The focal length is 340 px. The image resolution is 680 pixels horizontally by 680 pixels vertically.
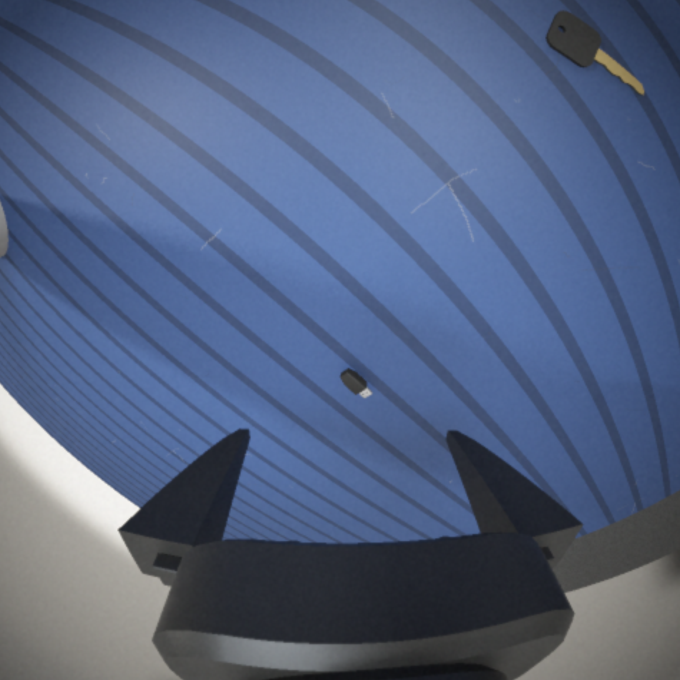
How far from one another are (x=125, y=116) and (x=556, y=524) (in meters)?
0.291

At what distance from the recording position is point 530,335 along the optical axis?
0.590 ft

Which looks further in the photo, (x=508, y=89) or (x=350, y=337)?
(x=350, y=337)

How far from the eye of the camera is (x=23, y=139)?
0.160 meters

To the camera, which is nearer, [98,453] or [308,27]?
[308,27]

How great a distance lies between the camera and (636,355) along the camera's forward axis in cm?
16.5

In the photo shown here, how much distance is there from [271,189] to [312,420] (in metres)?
0.174

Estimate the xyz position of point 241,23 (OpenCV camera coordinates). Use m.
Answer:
(-0.048, -0.164, 0.114)

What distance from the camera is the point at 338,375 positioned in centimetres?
22.9

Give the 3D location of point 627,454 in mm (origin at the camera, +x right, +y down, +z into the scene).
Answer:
(258, 96, 210)

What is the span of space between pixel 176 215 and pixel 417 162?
0.475ft

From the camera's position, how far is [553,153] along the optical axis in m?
0.123

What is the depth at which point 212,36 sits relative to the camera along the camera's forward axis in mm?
119

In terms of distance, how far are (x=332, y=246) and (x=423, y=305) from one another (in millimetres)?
60

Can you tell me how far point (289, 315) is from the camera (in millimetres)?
210

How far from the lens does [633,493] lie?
0.773 feet

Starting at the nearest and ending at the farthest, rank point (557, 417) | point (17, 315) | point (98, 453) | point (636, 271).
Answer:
point (636, 271), point (557, 417), point (17, 315), point (98, 453)
